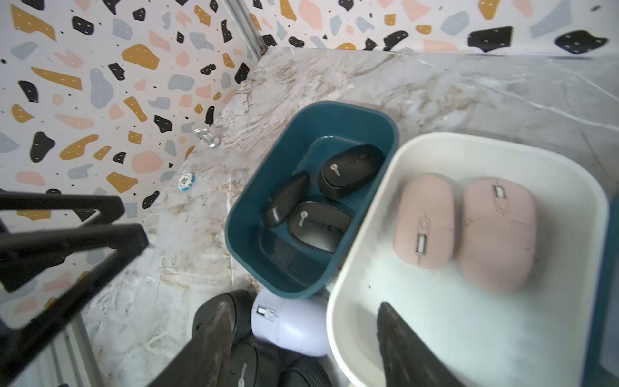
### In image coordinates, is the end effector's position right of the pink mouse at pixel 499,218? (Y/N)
N

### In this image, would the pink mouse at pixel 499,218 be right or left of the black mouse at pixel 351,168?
right

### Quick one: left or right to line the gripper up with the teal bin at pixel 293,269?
left

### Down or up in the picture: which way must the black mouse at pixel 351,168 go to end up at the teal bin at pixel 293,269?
down

